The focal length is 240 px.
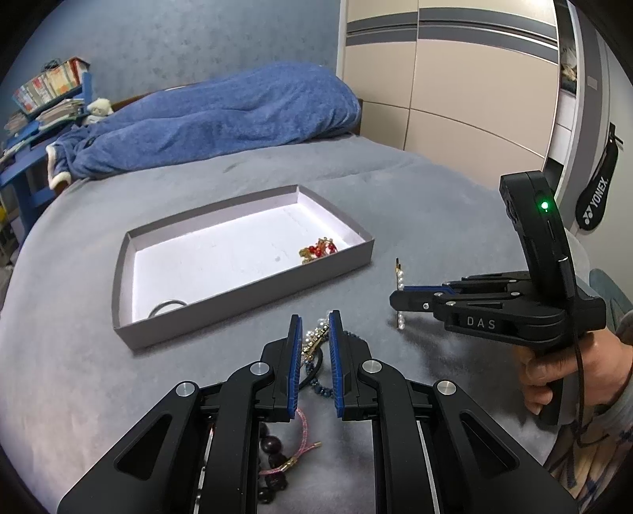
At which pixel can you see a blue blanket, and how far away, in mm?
(222,119), 787 mm

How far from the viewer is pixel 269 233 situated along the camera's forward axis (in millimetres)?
337

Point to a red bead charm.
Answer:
[317, 250]

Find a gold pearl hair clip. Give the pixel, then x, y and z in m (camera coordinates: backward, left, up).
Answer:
(315,340), at (-0.207, 0.001, -0.070)

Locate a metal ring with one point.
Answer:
(168, 307)

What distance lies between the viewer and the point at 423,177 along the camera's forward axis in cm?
60.3

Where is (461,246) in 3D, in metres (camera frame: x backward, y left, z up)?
(-0.341, -0.232, 0.024)

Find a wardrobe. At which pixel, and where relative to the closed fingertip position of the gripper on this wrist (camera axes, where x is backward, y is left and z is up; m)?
[455, 79], offset (-0.745, -0.750, 1.016)

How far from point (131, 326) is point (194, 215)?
8.27 inches

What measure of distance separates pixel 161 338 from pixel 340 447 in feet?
0.585

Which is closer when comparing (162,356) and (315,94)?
(162,356)

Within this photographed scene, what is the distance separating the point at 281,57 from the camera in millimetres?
1333

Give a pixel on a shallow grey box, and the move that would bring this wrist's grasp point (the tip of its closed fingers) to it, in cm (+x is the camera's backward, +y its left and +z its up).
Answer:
[245, 293], offset (-8.1, 6.3, 0.6)

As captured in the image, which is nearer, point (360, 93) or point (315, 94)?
point (315, 94)

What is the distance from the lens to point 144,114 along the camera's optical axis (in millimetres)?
753

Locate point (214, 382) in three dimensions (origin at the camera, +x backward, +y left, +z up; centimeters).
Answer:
(-16.7, 8.3, -9.9)

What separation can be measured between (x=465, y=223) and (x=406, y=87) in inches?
51.91

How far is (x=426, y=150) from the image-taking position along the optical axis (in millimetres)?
1266

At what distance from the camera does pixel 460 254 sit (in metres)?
0.323

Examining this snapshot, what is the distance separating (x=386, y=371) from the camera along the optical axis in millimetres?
75

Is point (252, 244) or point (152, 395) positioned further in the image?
point (252, 244)

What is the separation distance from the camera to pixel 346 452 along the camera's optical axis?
0.129 m

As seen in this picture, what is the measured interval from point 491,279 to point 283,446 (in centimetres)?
21.2
